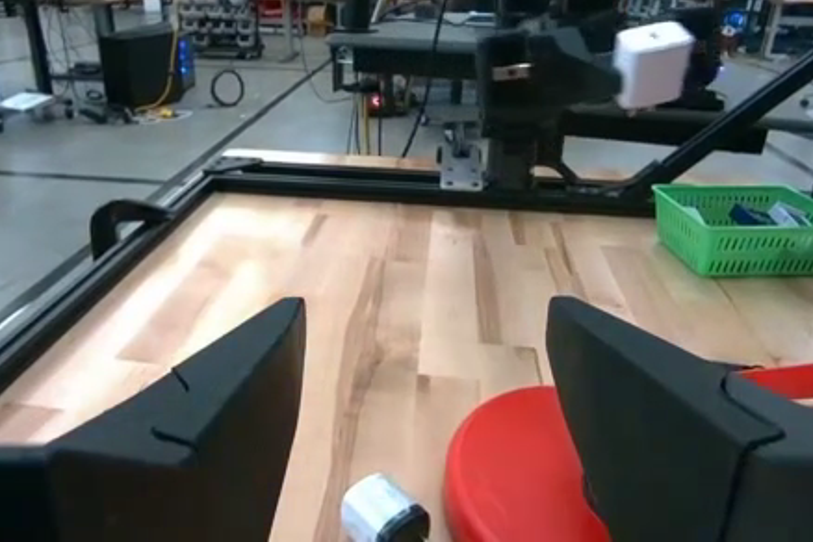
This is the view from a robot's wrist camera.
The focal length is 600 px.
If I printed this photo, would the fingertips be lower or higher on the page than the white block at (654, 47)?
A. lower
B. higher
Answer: A.
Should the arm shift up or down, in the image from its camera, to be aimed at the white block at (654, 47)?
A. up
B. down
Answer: A.
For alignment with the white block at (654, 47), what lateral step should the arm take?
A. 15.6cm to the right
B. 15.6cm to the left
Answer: A.
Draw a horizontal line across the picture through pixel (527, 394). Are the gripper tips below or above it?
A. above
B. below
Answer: A.
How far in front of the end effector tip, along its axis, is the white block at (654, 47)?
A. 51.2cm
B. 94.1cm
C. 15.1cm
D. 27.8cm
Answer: D.
